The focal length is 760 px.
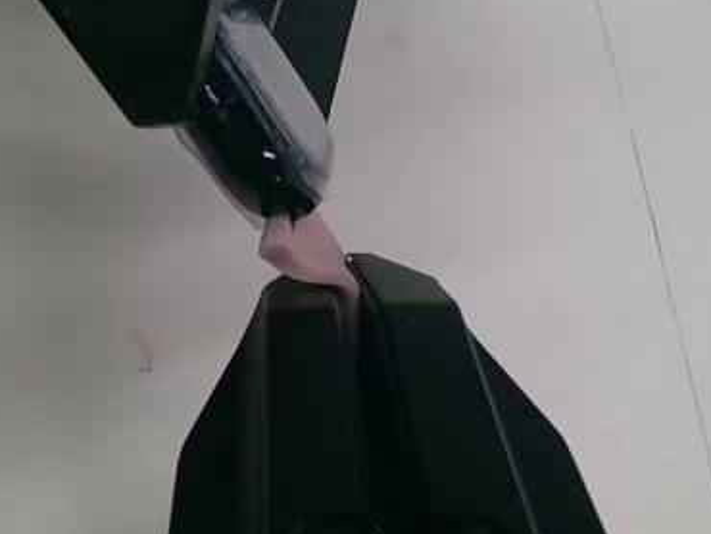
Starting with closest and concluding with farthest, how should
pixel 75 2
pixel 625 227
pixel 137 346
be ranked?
pixel 75 2 → pixel 137 346 → pixel 625 227

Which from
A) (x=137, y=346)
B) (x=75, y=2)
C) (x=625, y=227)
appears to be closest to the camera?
(x=75, y=2)

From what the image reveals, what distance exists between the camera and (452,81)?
8.51 inches

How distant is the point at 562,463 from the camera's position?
0.234ft

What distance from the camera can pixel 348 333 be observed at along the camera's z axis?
7.8cm

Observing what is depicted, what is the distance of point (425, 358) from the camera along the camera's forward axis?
7.3 cm

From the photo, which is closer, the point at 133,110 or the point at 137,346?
the point at 133,110

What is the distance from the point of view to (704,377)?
27.8cm

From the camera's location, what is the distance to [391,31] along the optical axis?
0.652ft

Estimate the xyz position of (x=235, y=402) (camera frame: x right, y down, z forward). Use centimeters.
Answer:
(-1.1, 1.2, 7.1)

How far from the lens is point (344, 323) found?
0.08 meters

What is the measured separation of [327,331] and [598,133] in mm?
208

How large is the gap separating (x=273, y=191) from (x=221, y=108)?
0.01 m

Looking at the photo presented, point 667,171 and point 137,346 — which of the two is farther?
point 667,171

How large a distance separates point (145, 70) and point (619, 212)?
0.22 meters

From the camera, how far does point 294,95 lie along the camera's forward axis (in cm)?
8.3

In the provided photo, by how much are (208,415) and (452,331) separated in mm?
25

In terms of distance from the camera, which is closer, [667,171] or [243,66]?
[243,66]

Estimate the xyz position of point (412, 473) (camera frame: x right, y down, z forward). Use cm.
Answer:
(0.4, 1.7, 6.4)

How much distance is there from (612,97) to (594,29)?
0.02m

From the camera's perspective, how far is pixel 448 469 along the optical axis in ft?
0.21

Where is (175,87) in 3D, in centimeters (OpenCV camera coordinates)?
(-1.7, -1.7, 6.8)
